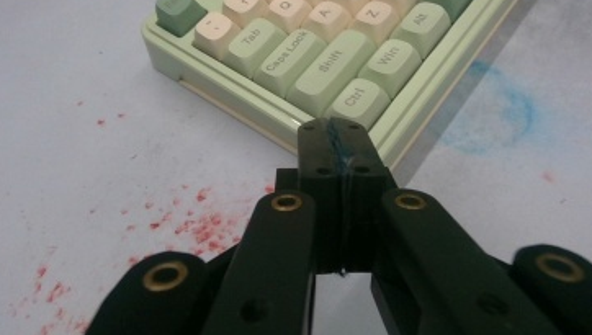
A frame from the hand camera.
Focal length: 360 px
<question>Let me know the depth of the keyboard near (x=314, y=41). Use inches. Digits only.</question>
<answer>5.9</answer>
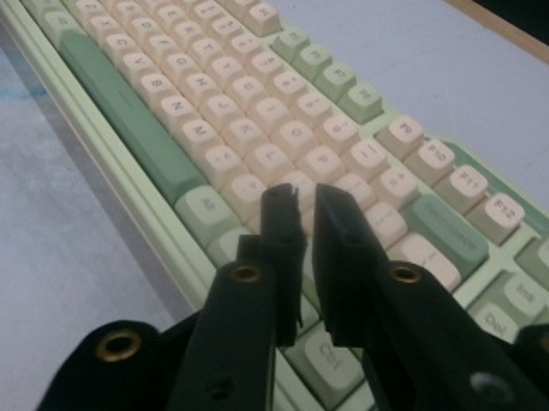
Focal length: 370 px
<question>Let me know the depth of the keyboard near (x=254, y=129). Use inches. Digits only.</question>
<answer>6.8</answer>
